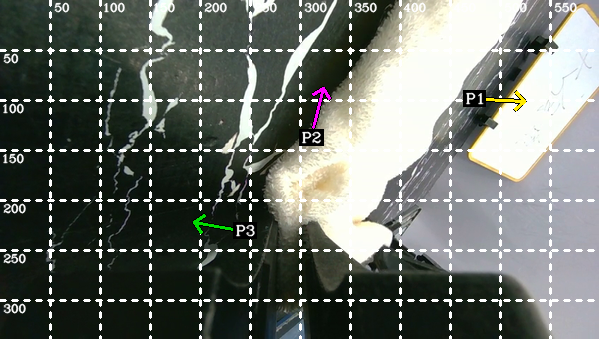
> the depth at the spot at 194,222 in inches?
4.3 inches or so.
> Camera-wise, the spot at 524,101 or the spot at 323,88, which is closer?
The spot at 323,88, by the look of it.
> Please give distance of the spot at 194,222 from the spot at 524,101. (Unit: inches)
Straight line: 26.2 inches.
